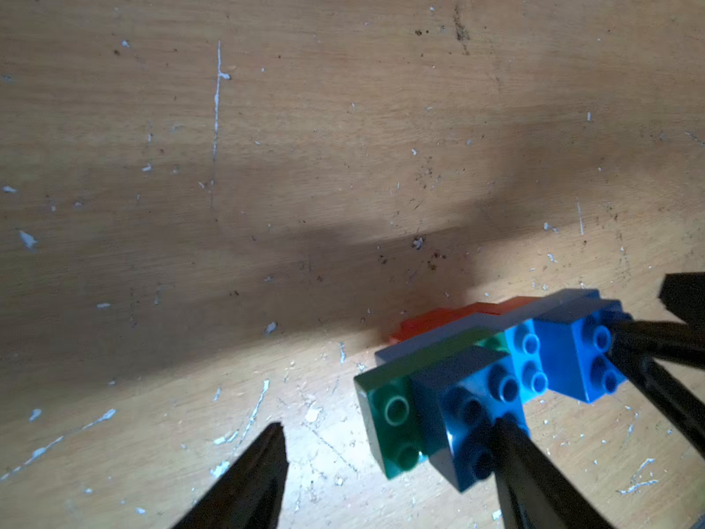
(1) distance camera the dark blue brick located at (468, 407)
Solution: 8 centimetres.
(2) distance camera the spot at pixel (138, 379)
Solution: 15 centimetres.
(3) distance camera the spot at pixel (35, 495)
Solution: 14 centimetres.
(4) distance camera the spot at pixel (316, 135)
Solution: 18 centimetres.
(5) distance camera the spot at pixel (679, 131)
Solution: 29 centimetres.
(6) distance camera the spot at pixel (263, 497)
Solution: 9 centimetres.
